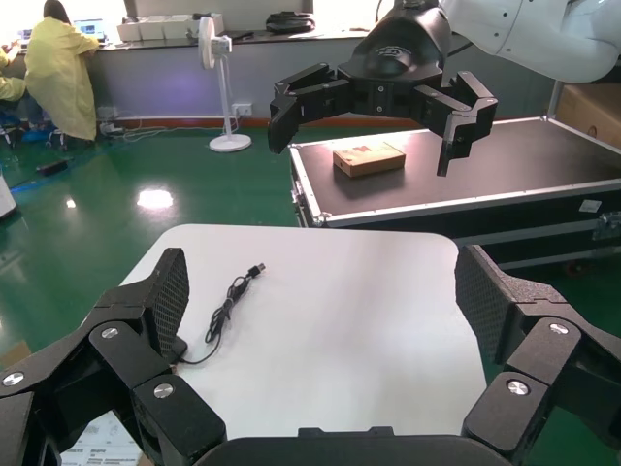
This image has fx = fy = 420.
Operator: Which lies at the greater depth: the spot at pixel (427, 216) or the spot at pixel (197, 70)?
Robot: spot at pixel (197, 70)
Operator: Which lies at the greater depth: the spot at pixel (18, 57) or the spot at pixel (19, 310)?
Robot: spot at pixel (18, 57)
Operator: Which lies at the greater depth: the black flight case at (483, 175) or the spot at pixel (74, 86)?
Robot: spot at pixel (74, 86)
Operator: Which lies at the greater depth: the spot at pixel (545, 229) or the spot at pixel (56, 93)?
Robot: spot at pixel (56, 93)
Operator: What's the 3D distance the black flight case at (483, 175) to the spot at pixel (545, 229)? (Unit: metres) Number only.
Robot: 0.30
Operator: how far away is the spot at pixel (19, 310) from the spot at pixel (197, 70)
(Unit: metres) Number only.
Robot: 2.45
Operator: Estimate, in the real 3D scene, the distance from the spot at pixel (427, 216) to the spot at pixel (56, 93). (Unit: metres) Number only.
Robot: 3.13
